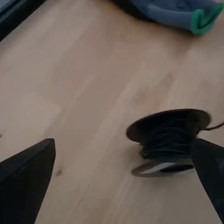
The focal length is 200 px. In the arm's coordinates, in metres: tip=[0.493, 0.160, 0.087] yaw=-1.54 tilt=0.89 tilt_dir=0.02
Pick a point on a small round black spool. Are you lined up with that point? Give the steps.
Small round black spool: at (170, 140)
Spot straight below the gripper: (115, 182)
Gap right in the picture ≈ 0.037 m
Gap up in the picture ≈ 0.020 m
Picture right, in the arm's axes = (cos(yaw), sin(yaw)) = (cos(-1.54), sin(-1.54)) = (0.031, -1.000)
Picture up, in the arm's axes = (-sin(yaw), cos(yaw)) = (1.000, 0.031)
Move = gap right × picture right + gap up × picture up = 0.037 × (0.031, -1.000) + 0.020 × (1.000, 0.031) = (0.021, -0.036) m
Goal = tip + move = (0.493, 0.160) + (0.021, -0.036) = (0.514, 0.124) m
Length of the move = √(0.021² + (-0.036)²) = 0.042 m
Lined up (within 0.02 m)? 0.042 ≥ 0.02, so no
